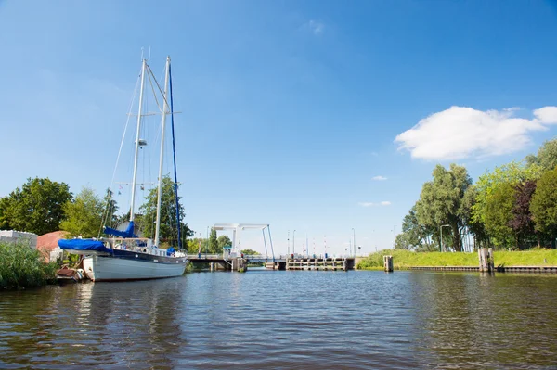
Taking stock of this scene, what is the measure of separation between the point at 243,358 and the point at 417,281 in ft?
116

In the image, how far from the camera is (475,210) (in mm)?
76000

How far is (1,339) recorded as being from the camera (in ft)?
36.5

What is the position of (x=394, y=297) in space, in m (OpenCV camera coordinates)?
(7.51, 7.30, 24.72)

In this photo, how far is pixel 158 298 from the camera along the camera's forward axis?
23.8 metres

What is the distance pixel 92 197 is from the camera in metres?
59.2

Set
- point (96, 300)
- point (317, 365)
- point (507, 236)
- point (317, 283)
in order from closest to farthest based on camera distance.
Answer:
point (317, 365)
point (96, 300)
point (317, 283)
point (507, 236)

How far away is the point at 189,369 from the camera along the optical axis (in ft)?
28.0

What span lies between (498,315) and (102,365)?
50.7ft

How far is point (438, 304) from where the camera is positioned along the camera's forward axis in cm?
2053

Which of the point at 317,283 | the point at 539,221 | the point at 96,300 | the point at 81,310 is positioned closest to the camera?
the point at 81,310

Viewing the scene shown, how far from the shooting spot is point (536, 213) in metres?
57.1

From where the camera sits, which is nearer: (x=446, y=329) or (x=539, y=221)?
(x=446, y=329)

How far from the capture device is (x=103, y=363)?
8.98 metres

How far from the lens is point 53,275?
105 ft

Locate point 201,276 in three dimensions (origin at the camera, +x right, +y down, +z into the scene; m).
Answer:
(-11.55, 13.86, 57.34)

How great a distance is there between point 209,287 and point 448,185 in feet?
200

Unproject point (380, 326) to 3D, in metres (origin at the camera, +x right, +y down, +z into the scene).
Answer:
(3.76, 5.26, 14.08)

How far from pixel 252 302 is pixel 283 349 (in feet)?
39.4

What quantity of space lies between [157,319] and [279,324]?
507 cm

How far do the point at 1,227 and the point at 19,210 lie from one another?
15.3ft

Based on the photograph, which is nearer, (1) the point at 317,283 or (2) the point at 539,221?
(1) the point at 317,283

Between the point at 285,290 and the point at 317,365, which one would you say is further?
the point at 285,290
